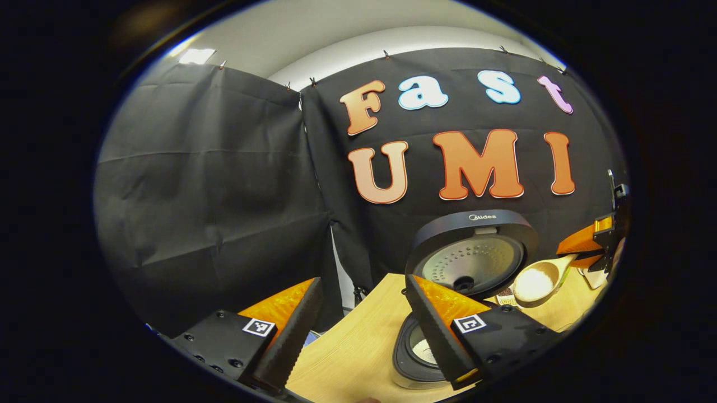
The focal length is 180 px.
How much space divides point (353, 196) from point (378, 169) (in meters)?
0.253

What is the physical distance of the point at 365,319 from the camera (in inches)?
19.72

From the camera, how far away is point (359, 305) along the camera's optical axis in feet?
1.943

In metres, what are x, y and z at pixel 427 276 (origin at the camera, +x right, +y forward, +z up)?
(0.126, 0.293, -0.153)

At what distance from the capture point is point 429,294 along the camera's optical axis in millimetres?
105

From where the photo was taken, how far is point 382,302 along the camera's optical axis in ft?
1.939

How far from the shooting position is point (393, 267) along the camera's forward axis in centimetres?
94.3

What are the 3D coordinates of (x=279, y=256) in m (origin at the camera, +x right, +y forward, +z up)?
(-0.358, 0.711, -0.263)

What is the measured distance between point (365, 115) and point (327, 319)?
4.830 feet

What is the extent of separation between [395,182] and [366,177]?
0.539 feet

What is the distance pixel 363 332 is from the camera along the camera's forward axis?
430mm

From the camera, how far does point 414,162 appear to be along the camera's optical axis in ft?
2.417

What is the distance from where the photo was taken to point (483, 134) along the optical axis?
54.3 cm

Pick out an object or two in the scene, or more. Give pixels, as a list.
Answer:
- wooden spoon (538, 280)
- wooden table (347, 346)
- inner pot (417, 350)

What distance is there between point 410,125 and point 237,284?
1039 millimetres

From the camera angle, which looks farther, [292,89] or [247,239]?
[292,89]

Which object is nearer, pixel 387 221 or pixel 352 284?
pixel 387 221
